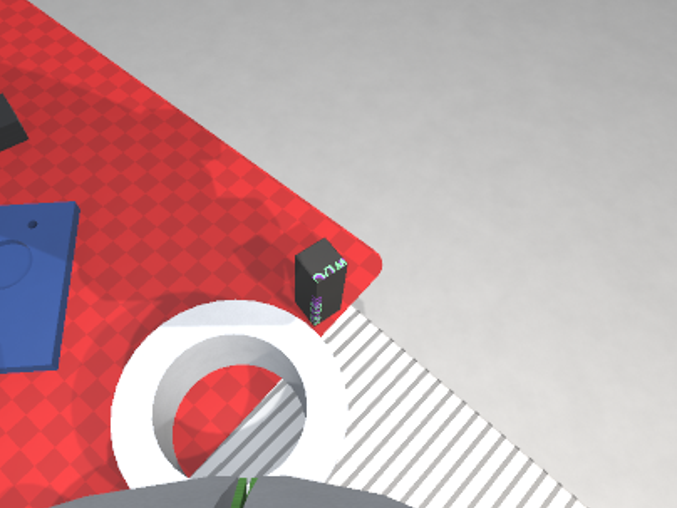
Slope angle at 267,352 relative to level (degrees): 90 degrees
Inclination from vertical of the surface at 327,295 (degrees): 0 degrees
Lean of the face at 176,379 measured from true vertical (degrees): 0 degrees
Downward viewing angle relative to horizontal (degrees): 59 degrees
